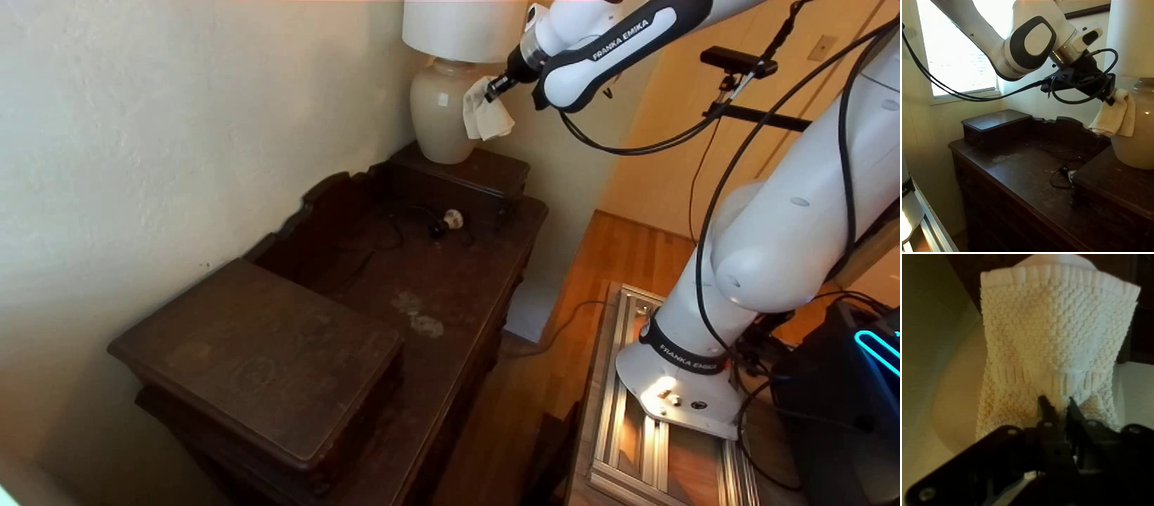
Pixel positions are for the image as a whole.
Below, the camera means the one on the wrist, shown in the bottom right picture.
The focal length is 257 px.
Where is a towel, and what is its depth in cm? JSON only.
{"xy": [1048, 330], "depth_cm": 14.5}
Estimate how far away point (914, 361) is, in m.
0.542
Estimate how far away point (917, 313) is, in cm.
54.0
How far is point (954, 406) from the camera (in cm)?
27.2
